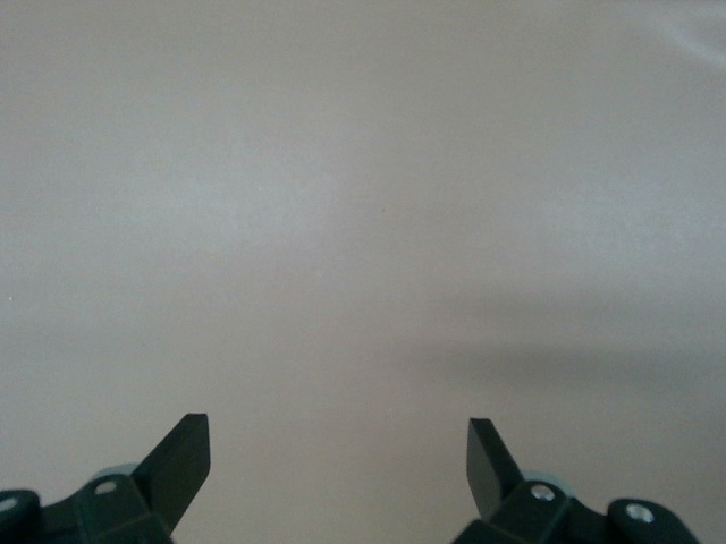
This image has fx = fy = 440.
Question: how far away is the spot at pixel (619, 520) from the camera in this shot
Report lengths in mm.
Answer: About 95mm from the camera.

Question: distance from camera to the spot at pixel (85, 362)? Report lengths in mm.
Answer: Maybe 606mm.

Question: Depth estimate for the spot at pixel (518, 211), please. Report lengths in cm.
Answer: 58.1cm, roughly.

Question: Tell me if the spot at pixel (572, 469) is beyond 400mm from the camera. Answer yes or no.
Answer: yes

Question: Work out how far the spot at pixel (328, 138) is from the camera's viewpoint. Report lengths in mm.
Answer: About 582mm from the camera.

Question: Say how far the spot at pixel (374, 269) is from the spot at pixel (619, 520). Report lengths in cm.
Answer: Somewhere around 50.1cm.

